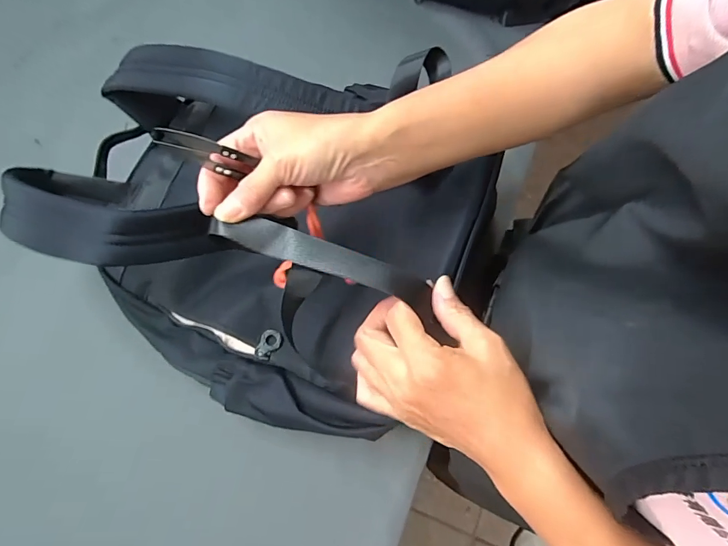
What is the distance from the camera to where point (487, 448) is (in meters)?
0.22

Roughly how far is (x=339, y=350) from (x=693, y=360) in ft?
0.78

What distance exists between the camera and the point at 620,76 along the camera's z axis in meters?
0.26

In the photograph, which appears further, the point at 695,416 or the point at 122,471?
the point at 122,471

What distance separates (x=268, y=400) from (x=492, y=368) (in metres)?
0.19

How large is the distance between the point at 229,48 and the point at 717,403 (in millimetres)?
755

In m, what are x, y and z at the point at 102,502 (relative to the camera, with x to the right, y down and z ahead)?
(-0.264, 0.232, 0.396)

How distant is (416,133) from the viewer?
247 mm

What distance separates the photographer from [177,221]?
0.29m

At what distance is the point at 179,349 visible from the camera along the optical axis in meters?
0.36

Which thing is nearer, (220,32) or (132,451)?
(132,451)

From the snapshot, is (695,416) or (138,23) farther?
(138,23)

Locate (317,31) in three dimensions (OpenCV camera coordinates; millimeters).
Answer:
(-77, -392, 653)

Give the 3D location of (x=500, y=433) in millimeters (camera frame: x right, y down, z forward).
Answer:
(74, 87, 215)

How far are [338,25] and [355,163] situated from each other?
51.4 cm

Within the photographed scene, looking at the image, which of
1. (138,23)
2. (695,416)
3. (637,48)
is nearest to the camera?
(695,416)

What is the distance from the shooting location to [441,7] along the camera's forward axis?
1.848 feet

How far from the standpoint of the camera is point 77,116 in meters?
0.56

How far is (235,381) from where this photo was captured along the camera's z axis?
0.33 metres

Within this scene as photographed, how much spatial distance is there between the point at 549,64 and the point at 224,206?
22.2 cm

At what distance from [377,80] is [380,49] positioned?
0.06 metres

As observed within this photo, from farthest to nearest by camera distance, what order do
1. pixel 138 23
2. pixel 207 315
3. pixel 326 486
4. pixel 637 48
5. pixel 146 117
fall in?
1. pixel 138 23
2. pixel 326 486
3. pixel 146 117
4. pixel 207 315
5. pixel 637 48

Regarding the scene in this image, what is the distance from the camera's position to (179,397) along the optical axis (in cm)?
47.5
